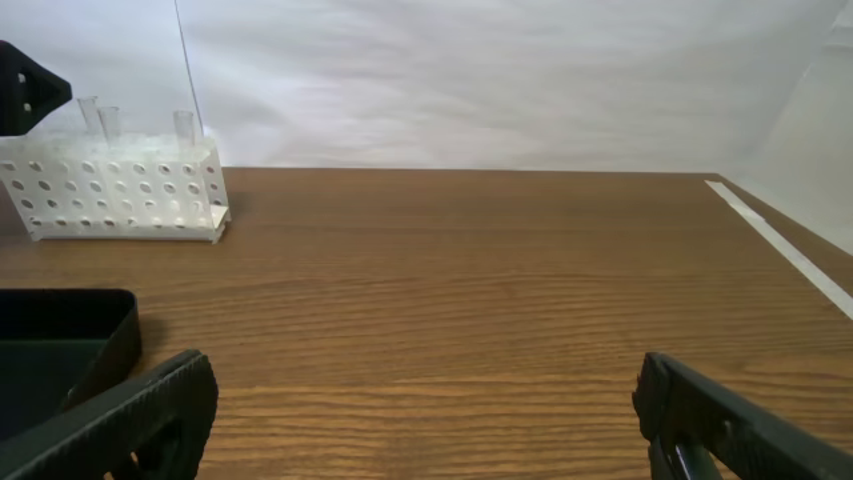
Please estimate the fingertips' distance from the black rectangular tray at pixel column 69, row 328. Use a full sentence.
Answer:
Measured from the fingertips, the black rectangular tray is 13.7 in away.
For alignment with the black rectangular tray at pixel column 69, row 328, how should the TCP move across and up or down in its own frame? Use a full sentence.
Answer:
In the gripper's frame, pointing the fingers straight at the black rectangular tray at pixel column 69, row 328 calls for a shift of 10.6 in left and 5.3 in down.
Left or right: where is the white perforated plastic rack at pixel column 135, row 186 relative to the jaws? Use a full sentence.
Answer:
Compared with the jaws, the white perforated plastic rack is off to the left.
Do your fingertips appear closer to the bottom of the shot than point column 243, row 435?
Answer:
No.
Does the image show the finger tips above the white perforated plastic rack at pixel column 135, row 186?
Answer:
No.
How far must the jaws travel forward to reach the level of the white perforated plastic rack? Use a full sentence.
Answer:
Along the gripper's pointing direction, the white perforated plastic rack lies ahead of the fingertips by 12.2 in.
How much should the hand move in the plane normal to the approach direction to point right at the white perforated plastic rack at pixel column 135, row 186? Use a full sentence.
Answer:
The alignment correction needed for the white perforated plastic rack at pixel column 135, row 186 in the gripper frame is 11.1 in left and 2.9 in down.
